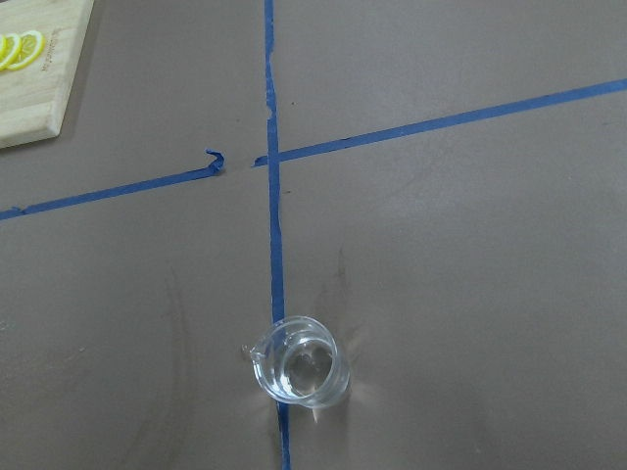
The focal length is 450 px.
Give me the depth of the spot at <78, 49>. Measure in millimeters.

531

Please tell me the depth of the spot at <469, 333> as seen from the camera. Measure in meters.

0.304

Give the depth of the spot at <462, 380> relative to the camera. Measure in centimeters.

29.3

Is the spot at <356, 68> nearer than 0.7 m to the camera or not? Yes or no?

yes

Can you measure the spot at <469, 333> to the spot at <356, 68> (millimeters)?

262

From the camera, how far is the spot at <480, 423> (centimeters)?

28.0

